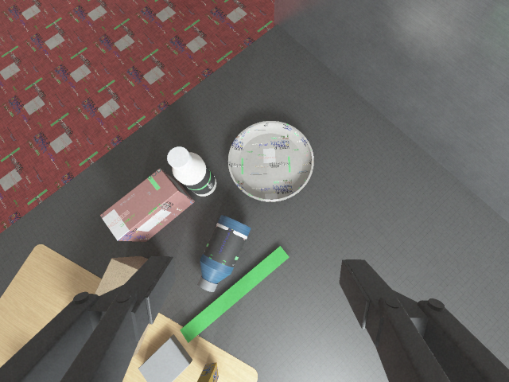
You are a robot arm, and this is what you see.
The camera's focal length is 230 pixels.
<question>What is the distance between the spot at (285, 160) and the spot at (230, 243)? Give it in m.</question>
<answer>~0.188 m</answer>
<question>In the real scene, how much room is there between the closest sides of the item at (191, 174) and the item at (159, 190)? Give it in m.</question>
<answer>~0.009 m</answer>
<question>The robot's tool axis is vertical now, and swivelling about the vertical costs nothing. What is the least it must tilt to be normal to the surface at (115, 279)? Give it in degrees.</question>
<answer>~0 deg</answer>
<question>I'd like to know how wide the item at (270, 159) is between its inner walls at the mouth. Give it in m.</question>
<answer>~0.151 m</answer>
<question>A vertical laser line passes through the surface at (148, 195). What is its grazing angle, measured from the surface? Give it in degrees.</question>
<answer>~90 deg</answer>
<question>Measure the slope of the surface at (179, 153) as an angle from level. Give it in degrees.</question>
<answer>~0 deg</answer>
